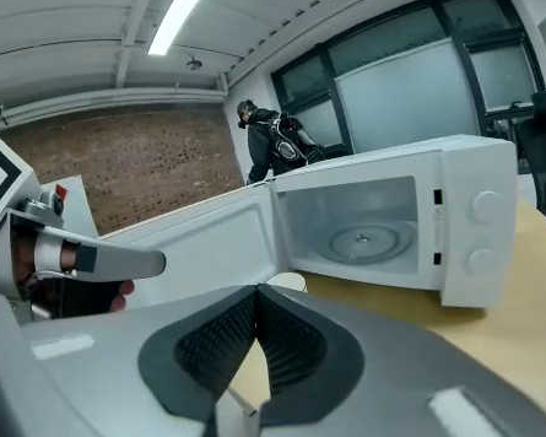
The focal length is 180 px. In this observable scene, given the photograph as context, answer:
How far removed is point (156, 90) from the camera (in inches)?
73.18

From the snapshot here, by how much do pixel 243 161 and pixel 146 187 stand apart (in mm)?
1644

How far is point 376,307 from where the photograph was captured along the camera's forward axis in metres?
0.295

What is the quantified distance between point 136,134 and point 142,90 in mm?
602

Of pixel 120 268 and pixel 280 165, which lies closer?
pixel 120 268

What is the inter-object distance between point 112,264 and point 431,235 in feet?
1.245

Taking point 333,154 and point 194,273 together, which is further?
point 333,154

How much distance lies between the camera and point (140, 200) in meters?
2.107

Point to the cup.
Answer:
(287, 284)

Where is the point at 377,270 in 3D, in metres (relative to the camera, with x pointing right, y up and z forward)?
(0.198, -0.101, 0.329)

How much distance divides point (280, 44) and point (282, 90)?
66.9 centimetres

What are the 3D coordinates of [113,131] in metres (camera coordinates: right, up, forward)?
(-2.063, 1.087, 1.754)

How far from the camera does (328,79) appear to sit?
1937mm

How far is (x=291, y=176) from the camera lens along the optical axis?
0.377m

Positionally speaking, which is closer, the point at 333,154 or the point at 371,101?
the point at 371,101

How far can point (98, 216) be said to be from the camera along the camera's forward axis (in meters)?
1.749

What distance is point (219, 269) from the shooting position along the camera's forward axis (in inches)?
13.71

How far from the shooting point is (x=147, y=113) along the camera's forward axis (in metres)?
2.030
